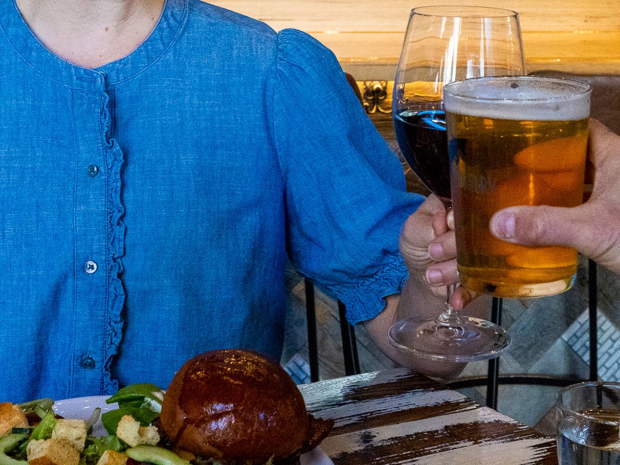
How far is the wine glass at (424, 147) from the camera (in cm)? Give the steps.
Opposite edges: (465, 6), (440, 358)
Real size ≈ 31.0 cm
Size in pixels = √((465 − 440)² + (358 − 6)²) = 353 px
Focal length ≈ 1220 px
Depth = focal length × real size / size in pixels = 1220 × 31.0 / 353 = 107.1 cm
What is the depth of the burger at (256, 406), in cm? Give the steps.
Opposite edges: (164, 392), (331, 426)
Real size ≈ 13.6 cm
Size in pixels = √((331 − 164)² + (426 − 392)²) = 170 px
Depth = focal length × real size / size in pixels = 1220 × 13.6 / 170 = 97.6 cm
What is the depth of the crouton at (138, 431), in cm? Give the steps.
Opposite edges: (116, 424), (158, 442)
Real size ≈ 3.6 cm
Size in pixels = √((158 − 116)² + (442 − 424)²) = 46 px
Depth = focal length × real size / size in pixels = 1220 × 3.6 / 46 = 95.5 cm
